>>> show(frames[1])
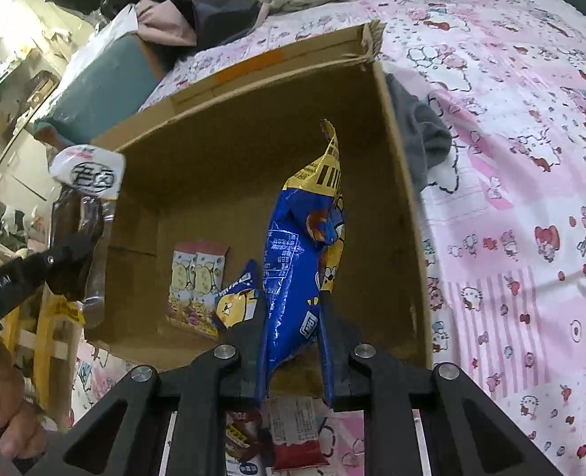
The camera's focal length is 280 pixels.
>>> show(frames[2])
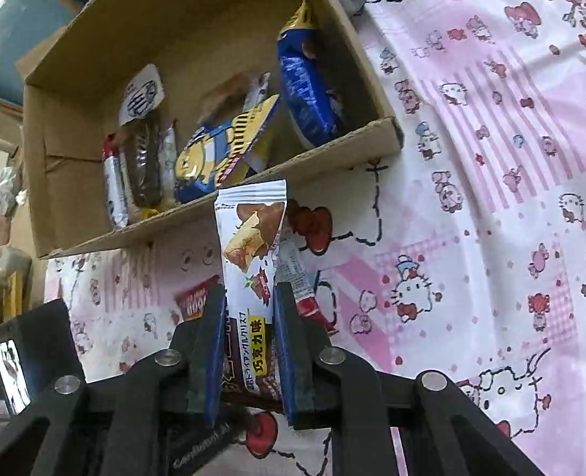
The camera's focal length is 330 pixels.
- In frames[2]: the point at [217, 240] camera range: 256 mm
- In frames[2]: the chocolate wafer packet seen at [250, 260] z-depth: 115 mm
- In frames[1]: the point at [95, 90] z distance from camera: 442 mm
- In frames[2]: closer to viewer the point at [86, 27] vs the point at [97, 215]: the point at [86, 27]
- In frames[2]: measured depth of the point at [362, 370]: 76 mm
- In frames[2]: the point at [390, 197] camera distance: 205 mm
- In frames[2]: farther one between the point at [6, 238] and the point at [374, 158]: the point at [6, 238]
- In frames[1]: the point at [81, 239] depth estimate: 163 mm
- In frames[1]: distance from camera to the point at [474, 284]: 186 mm
